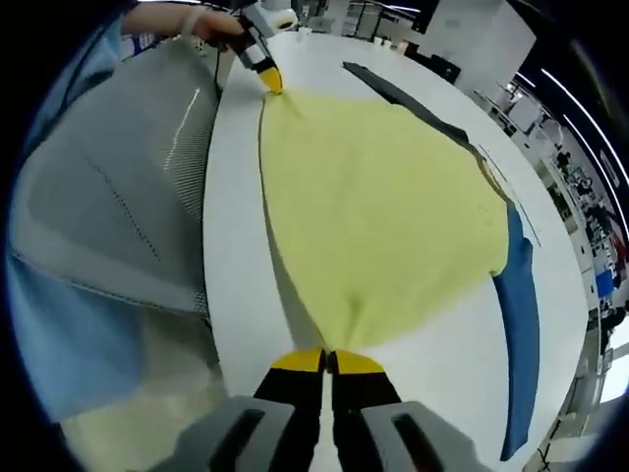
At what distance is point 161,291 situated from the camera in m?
0.12

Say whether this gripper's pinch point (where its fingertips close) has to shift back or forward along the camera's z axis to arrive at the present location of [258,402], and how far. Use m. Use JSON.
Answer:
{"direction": "back", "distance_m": 0.072}

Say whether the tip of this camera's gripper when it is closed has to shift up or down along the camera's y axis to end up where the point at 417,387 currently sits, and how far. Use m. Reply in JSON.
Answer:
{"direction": "down", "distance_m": 0.060}

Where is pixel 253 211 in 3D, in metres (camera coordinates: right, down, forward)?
(-0.066, -0.037, 0.176)

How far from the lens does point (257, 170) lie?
196 millimetres

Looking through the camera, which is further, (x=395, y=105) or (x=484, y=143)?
(x=484, y=143)

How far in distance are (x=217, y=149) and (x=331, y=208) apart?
15.9cm

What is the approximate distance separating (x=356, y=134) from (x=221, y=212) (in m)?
0.20

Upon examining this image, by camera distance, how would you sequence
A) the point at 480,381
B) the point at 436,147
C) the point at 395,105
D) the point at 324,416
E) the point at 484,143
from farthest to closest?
1. the point at 484,143
2. the point at 395,105
3. the point at 436,147
4. the point at 480,381
5. the point at 324,416

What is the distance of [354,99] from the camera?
0.996ft

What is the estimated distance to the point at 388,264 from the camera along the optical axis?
0.571ft

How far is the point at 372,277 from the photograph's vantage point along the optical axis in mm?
165

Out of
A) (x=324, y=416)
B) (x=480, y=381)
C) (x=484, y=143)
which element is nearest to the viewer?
(x=324, y=416)

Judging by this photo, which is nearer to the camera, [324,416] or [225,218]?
[324,416]

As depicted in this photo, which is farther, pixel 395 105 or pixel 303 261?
pixel 395 105

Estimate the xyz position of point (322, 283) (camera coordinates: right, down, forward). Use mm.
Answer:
(-2, 23, 156)

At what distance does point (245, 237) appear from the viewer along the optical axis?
0.17 metres

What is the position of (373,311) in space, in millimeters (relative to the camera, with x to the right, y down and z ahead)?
(37, 45, 155)

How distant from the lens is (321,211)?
18.4 cm

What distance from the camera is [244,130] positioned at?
0.727 ft

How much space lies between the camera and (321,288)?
0.506ft

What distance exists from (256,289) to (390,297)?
10.7cm

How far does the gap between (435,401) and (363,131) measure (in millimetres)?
330

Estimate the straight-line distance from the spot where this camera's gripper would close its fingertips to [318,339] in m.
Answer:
0.02

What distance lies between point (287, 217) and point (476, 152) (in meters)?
0.42

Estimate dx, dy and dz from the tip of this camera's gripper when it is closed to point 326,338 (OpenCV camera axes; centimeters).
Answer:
(-1.1, 0.5, 1.0)

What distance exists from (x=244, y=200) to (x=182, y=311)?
113mm
